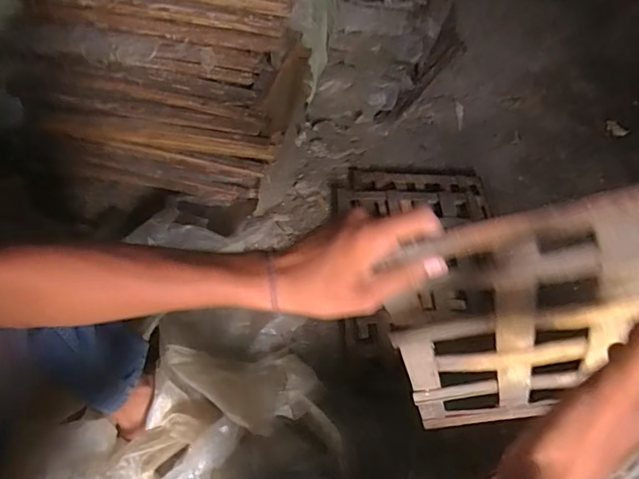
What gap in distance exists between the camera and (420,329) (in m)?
0.48

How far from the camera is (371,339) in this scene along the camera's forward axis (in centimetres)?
102.1

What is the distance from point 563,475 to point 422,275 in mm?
158

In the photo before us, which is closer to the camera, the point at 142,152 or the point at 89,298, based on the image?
the point at 89,298

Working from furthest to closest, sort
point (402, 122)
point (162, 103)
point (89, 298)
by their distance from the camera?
point (402, 122) → point (162, 103) → point (89, 298)

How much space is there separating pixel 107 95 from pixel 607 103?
1.44 metres

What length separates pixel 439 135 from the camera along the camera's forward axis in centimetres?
143.9

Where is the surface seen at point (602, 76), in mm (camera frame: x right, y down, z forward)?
(892, -519, 1737)

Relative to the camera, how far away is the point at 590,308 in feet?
1.48

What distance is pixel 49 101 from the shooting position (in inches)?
39.98

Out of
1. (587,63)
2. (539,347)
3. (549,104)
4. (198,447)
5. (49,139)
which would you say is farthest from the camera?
(587,63)

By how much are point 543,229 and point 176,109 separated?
813 mm

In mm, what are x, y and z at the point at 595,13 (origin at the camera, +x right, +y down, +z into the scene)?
(971, -806, 1942)

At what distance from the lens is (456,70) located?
1.59 meters

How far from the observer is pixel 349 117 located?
4.586ft

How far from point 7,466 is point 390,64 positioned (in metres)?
1.21

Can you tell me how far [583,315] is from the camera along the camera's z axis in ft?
1.50

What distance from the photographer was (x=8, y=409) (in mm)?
731

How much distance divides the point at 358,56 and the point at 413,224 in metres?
1.05

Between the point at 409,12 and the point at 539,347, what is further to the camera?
the point at 409,12

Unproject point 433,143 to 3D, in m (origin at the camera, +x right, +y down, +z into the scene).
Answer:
(0.300, -0.260, 1.416)

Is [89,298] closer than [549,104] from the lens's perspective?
Yes

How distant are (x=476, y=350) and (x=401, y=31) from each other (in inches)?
38.91
